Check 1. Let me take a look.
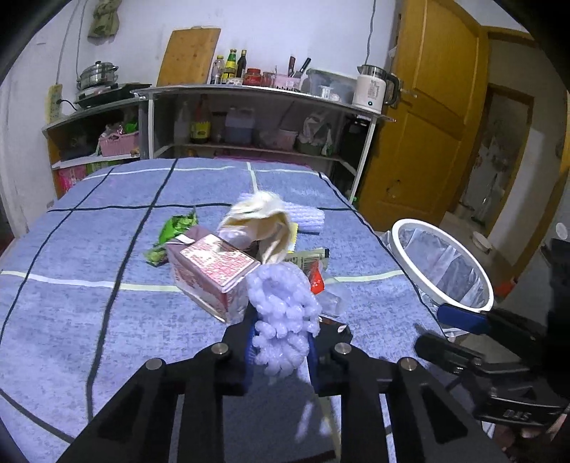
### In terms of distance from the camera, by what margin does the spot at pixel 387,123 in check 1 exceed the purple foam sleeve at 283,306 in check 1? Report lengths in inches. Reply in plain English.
My estimate is 32.8 inches.

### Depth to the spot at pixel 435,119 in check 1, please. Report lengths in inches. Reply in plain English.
About 35.0 inches from the camera.

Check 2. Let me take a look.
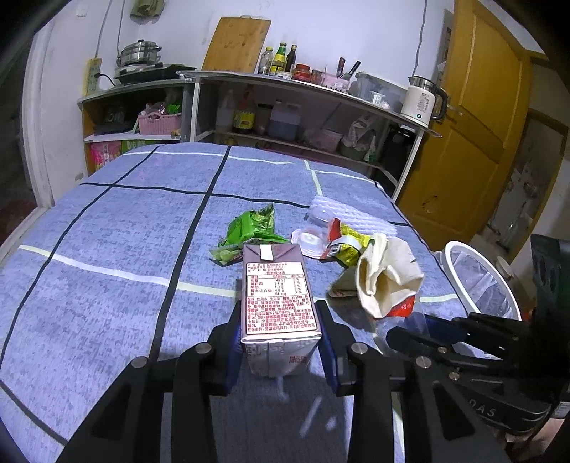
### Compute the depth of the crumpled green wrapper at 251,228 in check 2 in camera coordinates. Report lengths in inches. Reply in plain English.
Somewhere near 7.0 inches.

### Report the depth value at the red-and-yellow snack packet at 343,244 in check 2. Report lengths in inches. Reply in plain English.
8.1 inches, roughly.

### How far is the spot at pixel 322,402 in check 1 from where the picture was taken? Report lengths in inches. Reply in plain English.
Maybe 4.9 inches.

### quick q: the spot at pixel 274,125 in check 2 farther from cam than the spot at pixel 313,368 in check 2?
Yes.

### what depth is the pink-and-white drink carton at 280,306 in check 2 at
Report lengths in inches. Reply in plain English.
4.1 inches, roughly.

